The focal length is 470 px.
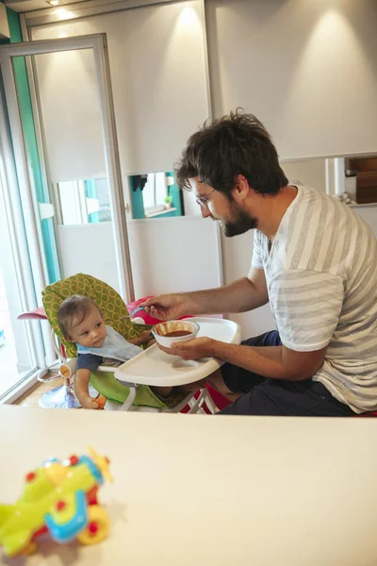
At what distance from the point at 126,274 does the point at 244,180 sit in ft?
5.69

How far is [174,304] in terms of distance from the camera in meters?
1.83

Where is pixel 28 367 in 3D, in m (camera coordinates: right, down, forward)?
(-1.15, 0.61, 3.35)

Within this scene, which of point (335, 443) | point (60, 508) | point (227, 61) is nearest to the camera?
point (60, 508)

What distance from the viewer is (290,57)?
278 centimetres

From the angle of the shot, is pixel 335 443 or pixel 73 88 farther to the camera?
pixel 73 88

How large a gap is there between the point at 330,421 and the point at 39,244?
2587mm

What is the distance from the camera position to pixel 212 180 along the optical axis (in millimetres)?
1414

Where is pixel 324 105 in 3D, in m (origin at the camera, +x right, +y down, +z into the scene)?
(0.82, -1.07, 2.81)

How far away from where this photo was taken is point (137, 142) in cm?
302

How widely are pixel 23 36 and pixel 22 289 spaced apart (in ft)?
5.47

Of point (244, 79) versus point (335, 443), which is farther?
point (244, 79)

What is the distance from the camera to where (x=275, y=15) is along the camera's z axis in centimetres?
274

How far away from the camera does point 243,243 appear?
3084mm

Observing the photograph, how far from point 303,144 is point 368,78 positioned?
1.70ft

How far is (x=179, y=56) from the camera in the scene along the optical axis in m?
2.87

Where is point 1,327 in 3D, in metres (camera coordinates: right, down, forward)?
(-1.67, 0.40, 4.16)

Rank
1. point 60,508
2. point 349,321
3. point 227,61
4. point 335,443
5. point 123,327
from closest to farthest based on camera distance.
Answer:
point 60,508
point 335,443
point 349,321
point 123,327
point 227,61

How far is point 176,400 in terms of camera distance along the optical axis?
1793 millimetres

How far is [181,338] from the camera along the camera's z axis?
1.49 m

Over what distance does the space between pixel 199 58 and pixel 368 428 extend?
101 inches

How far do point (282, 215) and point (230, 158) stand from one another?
23cm
